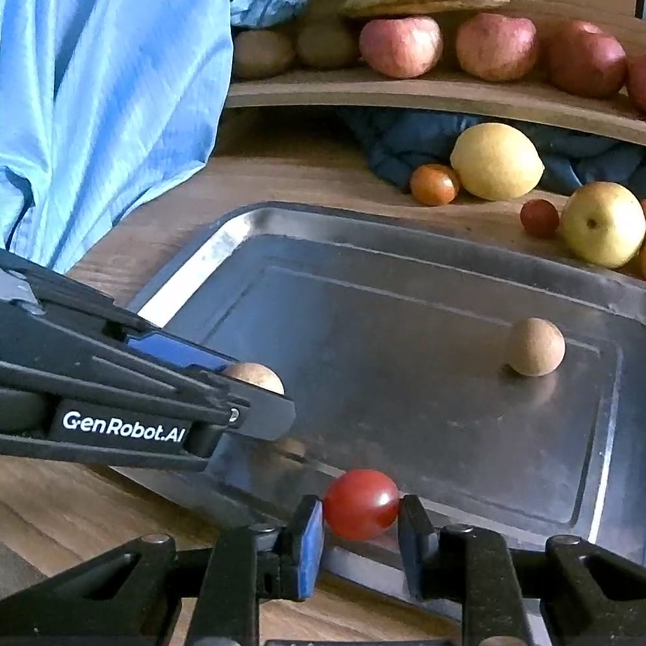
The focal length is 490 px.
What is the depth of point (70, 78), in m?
0.248
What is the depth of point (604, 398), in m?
0.211
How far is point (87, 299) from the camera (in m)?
0.164
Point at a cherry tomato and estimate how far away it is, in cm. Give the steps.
Position in the image: (360, 504)
Edges: (361, 469), (361, 541)
Apparent size = 541 − 469 = 72 px
Physical size ≈ 2.2 cm
Distance from the camera = focal length × physical size ÷ apparent size = 490 × 2.2 ÷ 72 = 15.0 cm
